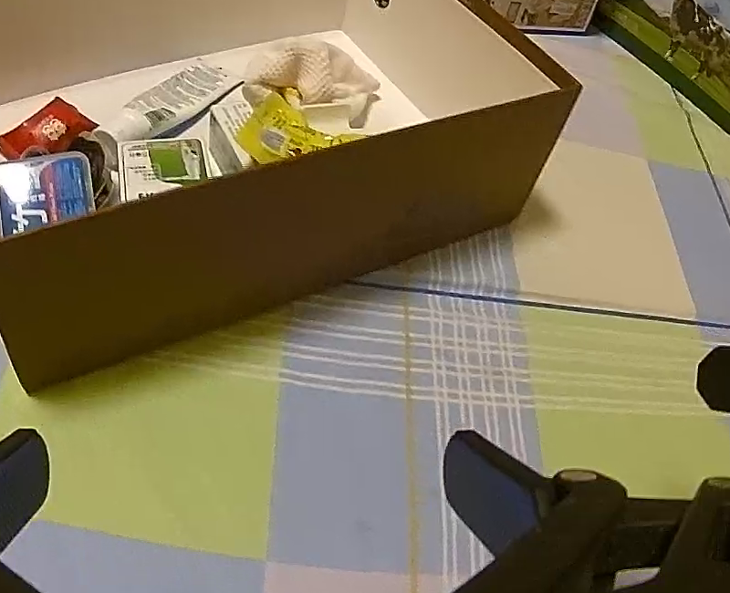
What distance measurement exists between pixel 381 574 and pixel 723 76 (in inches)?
22.74

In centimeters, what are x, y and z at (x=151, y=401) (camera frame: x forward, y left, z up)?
(33.2, 10.7, -5.4)

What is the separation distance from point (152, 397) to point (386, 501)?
0.426 ft

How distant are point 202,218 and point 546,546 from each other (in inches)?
9.16

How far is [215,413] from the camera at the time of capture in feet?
1.105

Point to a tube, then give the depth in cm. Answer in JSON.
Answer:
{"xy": [172, 100], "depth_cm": 45.2}

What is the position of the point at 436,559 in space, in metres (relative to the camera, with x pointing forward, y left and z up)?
(0.314, -0.038, -0.127)

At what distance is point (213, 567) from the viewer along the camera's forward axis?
28.7 cm

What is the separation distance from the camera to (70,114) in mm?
414

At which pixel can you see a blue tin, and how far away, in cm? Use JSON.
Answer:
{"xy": [41, 192], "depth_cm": 32.6}

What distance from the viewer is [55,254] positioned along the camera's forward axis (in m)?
0.250

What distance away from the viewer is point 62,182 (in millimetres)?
331

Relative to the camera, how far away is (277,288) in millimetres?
369

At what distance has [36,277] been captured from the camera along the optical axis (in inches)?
10.00

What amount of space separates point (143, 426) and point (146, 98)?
23.8cm

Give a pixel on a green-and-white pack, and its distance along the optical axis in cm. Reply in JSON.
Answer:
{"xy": [164, 164], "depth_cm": 38.7}

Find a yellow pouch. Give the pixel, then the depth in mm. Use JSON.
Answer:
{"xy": [286, 130], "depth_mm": 403}

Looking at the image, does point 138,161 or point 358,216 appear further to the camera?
point 138,161

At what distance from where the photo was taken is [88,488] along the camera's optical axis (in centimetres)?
29.5

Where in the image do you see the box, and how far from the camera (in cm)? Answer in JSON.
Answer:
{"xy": [264, 241], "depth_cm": 32.5}

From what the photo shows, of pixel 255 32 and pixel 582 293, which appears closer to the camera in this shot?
pixel 582 293

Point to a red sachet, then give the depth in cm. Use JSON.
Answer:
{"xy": [46, 130], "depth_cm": 39.7}

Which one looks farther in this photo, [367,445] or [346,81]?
[346,81]
